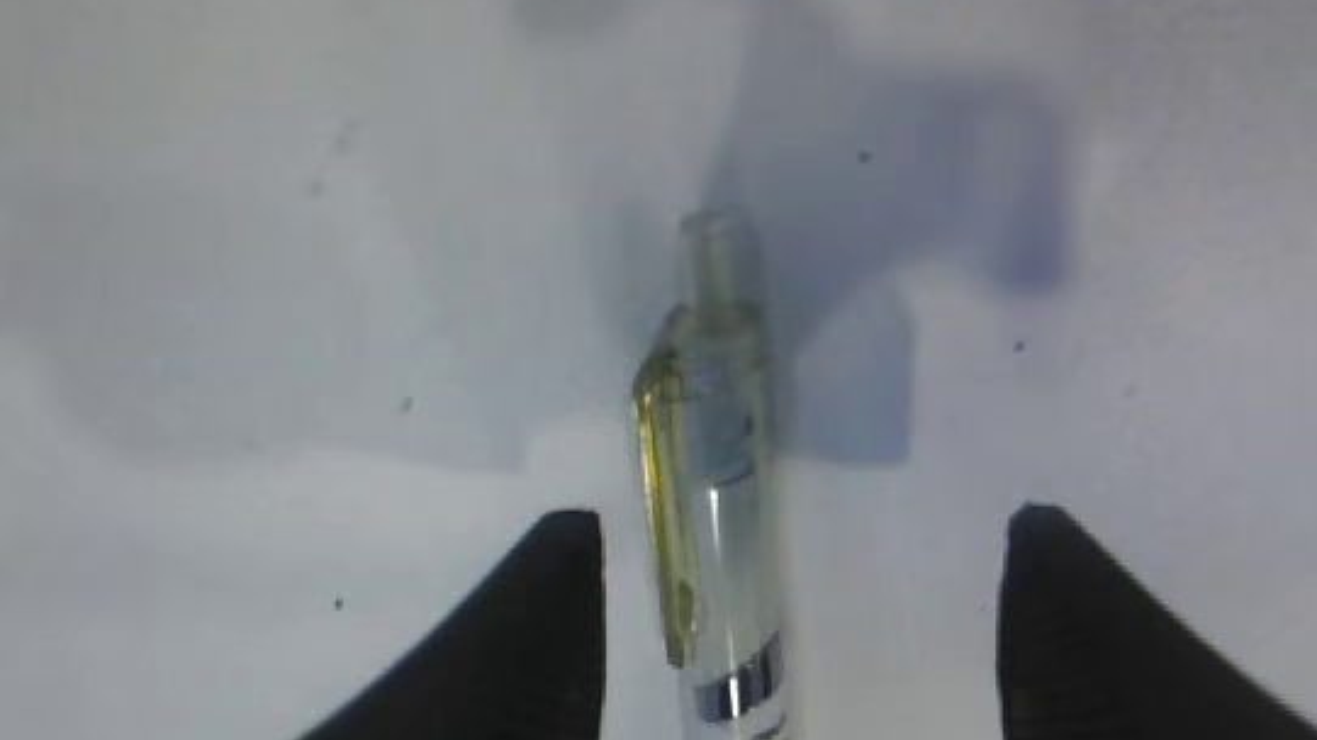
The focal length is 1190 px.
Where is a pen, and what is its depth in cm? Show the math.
Pixel: (724, 565)
Edge pixels: (651, 562), (778, 554)
Apparent size = sqrt((778 - 651)^2 + (562 - 554)^2) = 127 px
Real size: about 1.5 cm
Depth = focal length * real size / apparent size = 1190 * 1.5 / 127 = 14.1 cm
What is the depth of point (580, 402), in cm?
14.2
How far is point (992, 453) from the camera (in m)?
0.145
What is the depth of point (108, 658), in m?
0.154
